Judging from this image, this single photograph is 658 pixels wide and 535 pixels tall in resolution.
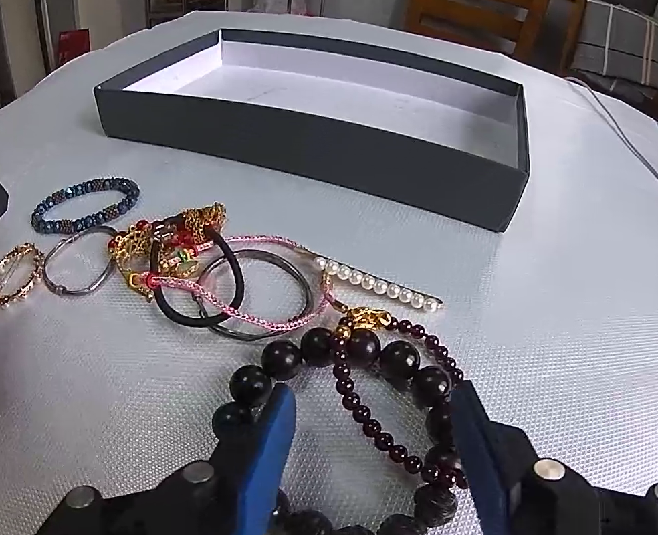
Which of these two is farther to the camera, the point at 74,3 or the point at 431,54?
the point at 74,3

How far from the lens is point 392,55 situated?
320 millimetres

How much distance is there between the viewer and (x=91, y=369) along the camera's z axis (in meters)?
0.141

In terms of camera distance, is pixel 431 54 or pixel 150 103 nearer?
pixel 150 103

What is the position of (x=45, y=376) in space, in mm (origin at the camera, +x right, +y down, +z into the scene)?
(-118, 42, 136)

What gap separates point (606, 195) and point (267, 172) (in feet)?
0.806

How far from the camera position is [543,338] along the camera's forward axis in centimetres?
16.3

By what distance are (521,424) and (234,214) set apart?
0.548 ft

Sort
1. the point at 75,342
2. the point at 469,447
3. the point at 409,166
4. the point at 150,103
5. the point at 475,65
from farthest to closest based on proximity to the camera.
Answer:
the point at 475,65 > the point at 150,103 > the point at 409,166 > the point at 75,342 > the point at 469,447

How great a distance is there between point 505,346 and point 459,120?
0.216 m

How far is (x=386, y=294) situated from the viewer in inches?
6.93

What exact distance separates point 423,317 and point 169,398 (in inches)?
4.19

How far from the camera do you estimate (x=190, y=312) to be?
0.164 metres

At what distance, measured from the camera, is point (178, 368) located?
0.145 m

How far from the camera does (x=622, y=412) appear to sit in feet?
0.443

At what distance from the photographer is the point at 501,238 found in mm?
209

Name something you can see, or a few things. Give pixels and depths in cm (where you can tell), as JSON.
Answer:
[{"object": "dark red bead strand", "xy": [375, 422]}, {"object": "black bead bracelet", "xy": [348, 444]}, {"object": "grey cable", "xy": [642, 155]}, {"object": "pearl clip", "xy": [380, 283], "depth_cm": 17.3}]

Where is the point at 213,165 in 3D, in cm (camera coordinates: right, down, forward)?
(-7.2, -6.3, 24.4)
